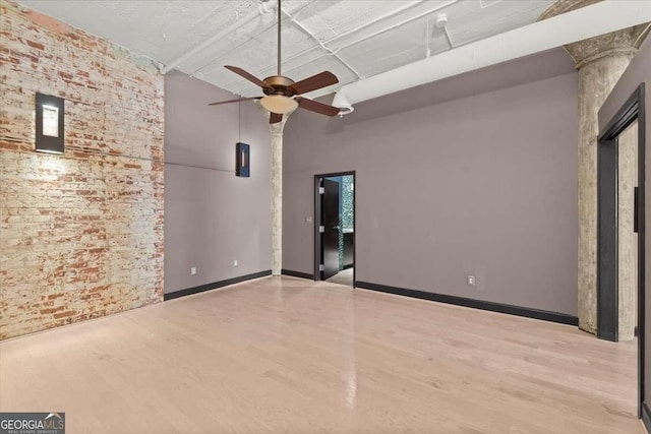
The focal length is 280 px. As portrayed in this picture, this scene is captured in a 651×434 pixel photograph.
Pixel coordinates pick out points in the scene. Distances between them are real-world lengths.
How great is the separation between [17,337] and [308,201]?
4.62 m

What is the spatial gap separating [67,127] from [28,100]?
1.36 feet

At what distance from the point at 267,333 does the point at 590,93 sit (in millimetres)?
4698

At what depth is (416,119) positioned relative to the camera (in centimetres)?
471

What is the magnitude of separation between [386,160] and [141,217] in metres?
4.11

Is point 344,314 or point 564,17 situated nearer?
point 564,17

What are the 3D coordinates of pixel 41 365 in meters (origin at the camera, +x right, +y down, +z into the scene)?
(-2.66, 1.39, 2.65)

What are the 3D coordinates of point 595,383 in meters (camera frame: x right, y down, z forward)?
(2.24, 1.38, 2.34)

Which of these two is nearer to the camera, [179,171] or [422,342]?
[422,342]

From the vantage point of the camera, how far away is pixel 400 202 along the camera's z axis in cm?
493

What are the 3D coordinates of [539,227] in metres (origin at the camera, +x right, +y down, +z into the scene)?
(2.85, 0.14, 3.76)

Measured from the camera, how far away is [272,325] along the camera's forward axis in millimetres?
3594

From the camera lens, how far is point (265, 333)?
3.35 m

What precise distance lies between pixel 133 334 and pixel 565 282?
17.6 ft

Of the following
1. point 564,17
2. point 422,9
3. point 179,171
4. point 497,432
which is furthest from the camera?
point 179,171

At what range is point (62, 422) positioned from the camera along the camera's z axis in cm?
190

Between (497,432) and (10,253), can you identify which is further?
(10,253)

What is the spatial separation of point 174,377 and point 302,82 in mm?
2796

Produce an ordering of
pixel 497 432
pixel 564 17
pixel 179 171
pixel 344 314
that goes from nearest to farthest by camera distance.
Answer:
pixel 497 432
pixel 564 17
pixel 344 314
pixel 179 171

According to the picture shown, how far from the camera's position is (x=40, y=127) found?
11.0 feet

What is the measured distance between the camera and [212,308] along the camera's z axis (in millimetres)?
4277

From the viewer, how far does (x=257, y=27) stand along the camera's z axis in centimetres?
366

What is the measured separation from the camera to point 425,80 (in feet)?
11.9
